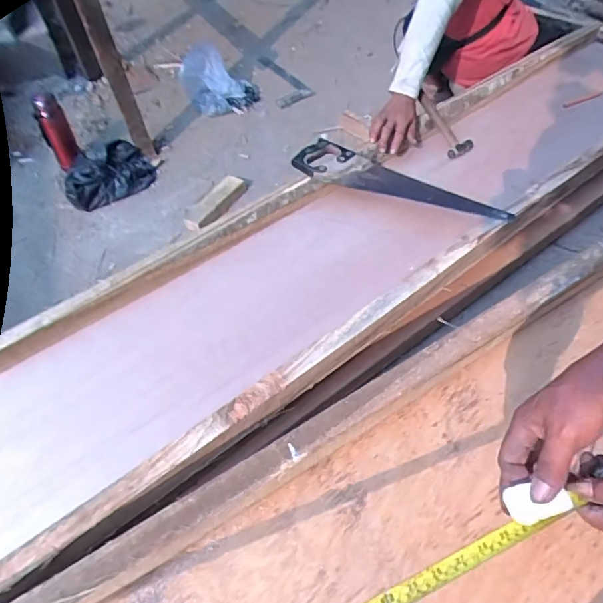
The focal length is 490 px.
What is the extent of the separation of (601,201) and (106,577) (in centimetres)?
137.2

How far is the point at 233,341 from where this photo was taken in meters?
0.935

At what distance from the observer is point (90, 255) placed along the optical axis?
1.312m

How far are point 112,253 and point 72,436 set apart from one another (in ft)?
2.107

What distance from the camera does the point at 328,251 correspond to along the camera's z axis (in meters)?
1.039

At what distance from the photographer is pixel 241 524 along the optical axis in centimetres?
59.6

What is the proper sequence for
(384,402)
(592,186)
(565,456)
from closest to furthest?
(565,456) < (384,402) < (592,186)

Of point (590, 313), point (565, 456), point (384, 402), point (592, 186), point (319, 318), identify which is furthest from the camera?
point (592, 186)

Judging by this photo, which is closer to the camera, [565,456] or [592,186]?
[565,456]

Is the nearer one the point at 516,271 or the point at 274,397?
the point at 274,397

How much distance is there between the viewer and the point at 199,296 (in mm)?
981

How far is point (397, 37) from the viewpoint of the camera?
5.350 ft

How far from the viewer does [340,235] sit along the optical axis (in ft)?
3.493

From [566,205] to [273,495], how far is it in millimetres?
1004

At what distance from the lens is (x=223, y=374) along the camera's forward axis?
0.901 m

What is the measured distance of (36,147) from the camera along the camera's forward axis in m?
1.625

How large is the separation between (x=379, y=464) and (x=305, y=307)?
397 millimetres

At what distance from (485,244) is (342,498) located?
0.643 meters

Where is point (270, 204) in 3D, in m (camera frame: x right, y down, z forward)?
(-0.069, -0.215, 1.079)

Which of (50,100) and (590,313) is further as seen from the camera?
(50,100)

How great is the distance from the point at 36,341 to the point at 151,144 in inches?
35.24

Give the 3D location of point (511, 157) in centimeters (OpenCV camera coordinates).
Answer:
(53.5, -36.7, 123.8)

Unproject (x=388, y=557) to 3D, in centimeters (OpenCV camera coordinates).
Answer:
(10.2, 30.0, 56.9)
